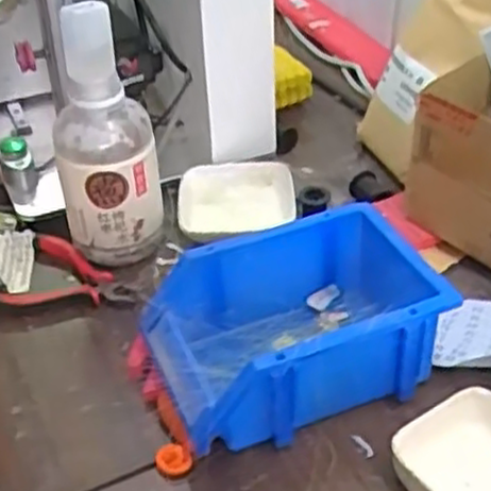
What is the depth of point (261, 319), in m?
0.505
